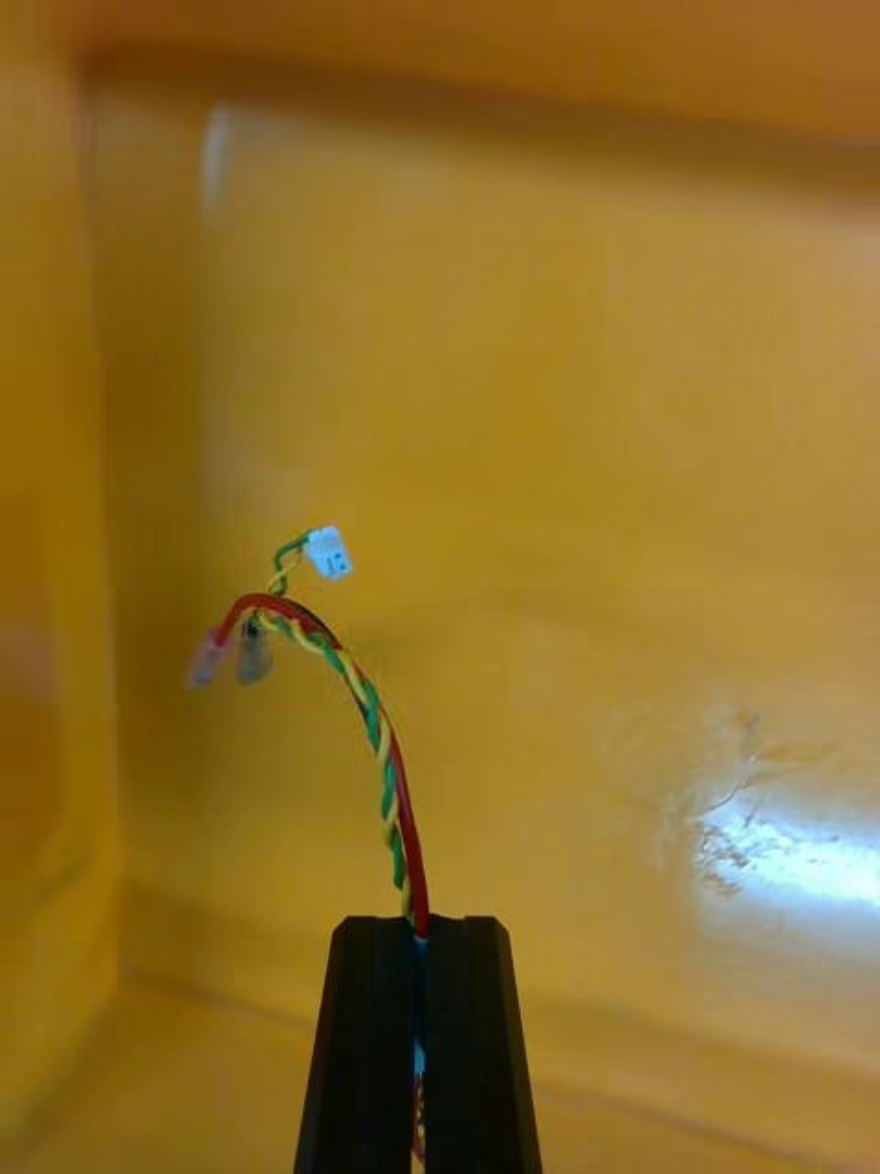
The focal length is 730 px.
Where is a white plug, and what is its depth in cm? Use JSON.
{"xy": [329, 553], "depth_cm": 17.2}
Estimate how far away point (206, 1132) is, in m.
0.212
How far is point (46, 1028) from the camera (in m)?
0.208
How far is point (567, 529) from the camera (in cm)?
16.0
